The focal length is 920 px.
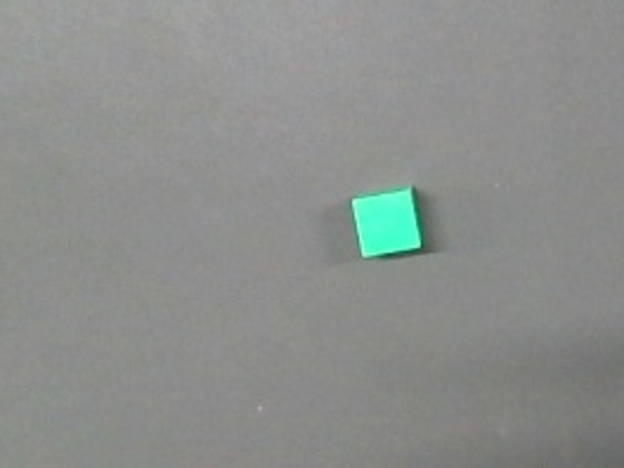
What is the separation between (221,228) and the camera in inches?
23.36

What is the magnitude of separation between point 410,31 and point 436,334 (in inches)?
7.39

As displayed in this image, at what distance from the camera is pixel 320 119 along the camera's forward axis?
575mm

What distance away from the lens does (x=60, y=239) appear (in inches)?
23.98

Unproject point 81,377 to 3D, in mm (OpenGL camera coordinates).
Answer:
(-148, -94, -620)

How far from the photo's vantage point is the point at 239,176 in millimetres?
587

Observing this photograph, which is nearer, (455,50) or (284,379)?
(455,50)

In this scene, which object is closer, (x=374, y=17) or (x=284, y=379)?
(x=374, y=17)

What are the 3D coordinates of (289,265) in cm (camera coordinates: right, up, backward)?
(-1.3, -2.1, -59.0)

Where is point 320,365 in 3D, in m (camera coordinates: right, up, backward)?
(0.006, -0.085, -0.595)

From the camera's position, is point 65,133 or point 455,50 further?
point 65,133

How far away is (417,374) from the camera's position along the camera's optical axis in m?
0.586

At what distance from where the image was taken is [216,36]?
1.895ft

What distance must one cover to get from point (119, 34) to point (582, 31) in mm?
279

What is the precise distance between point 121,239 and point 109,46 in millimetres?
118

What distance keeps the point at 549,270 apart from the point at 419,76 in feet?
0.473

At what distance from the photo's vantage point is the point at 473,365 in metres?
0.580

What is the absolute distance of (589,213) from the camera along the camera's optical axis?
55.6 cm

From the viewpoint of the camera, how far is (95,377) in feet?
2.029

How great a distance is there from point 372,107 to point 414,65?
0.119ft

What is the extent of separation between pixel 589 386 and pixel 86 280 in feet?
1.082
